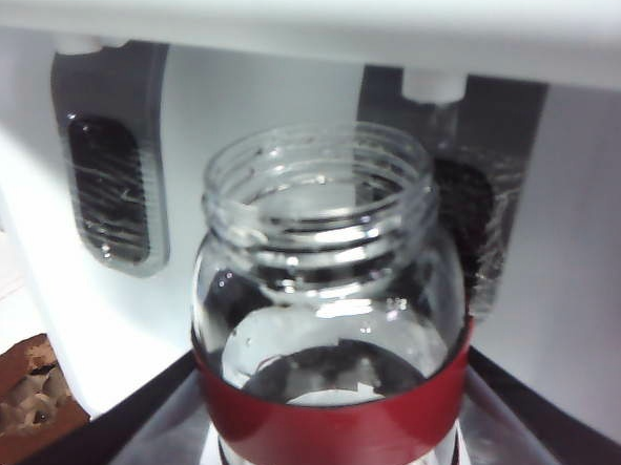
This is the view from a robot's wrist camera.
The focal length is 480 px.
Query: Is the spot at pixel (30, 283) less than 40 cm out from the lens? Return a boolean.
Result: true
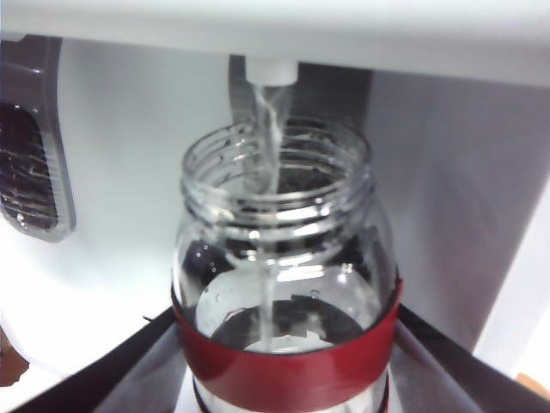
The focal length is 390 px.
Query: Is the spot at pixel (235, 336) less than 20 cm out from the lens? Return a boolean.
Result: true
